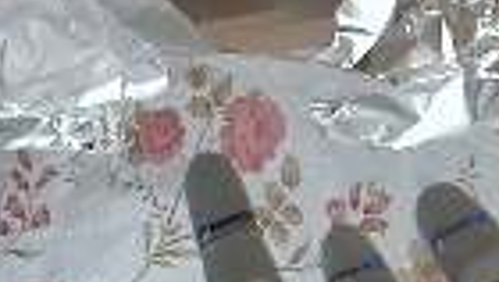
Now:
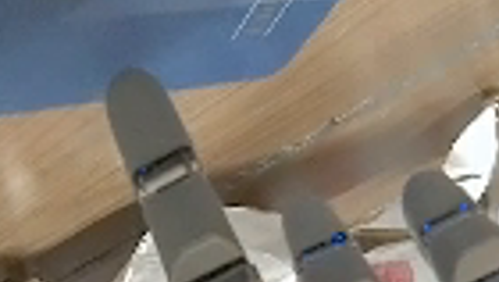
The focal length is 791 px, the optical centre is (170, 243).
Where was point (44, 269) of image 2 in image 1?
out of view
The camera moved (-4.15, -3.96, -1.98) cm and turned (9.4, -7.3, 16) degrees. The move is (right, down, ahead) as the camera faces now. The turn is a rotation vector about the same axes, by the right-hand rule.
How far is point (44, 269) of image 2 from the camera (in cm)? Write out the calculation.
Same point in image 1: out of view, so can't triangulate
Depth by eye ~ 48.8 cm
